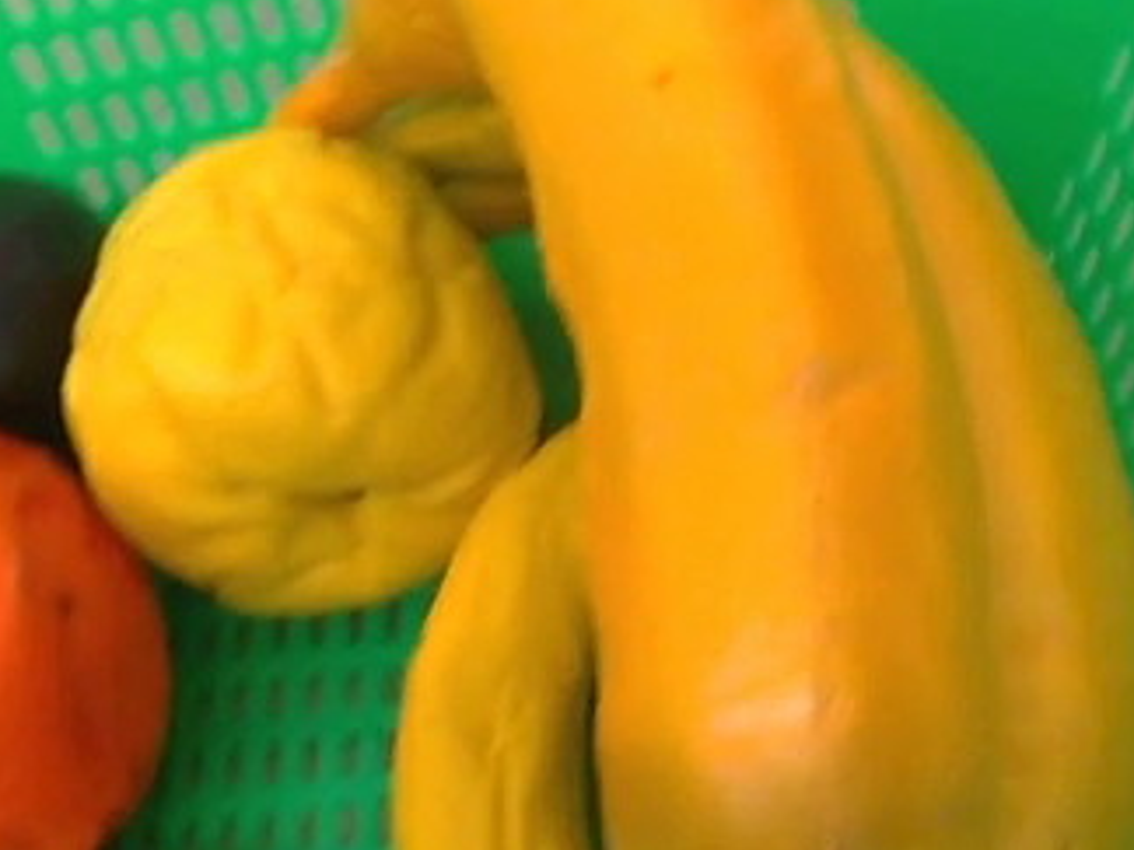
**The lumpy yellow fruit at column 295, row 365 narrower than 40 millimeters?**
No.

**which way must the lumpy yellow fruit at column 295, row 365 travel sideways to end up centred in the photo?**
Right.

